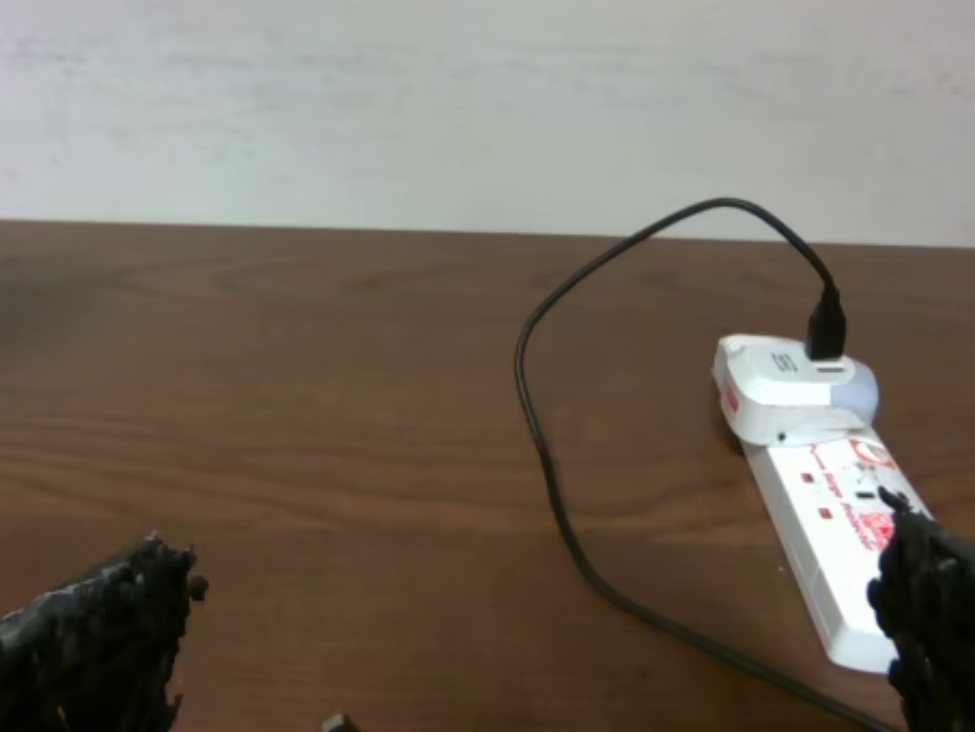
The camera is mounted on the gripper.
Query: What's the approach-axis offset to the white adapter seen at [799, 405] from the fingertips in centimetres? Just the number.
Result: 21.5
Query: How much left-right adjustment before the fingers are lined up with the white adapter seen at [799, 405] in centimetres?
Result: right: 13.4
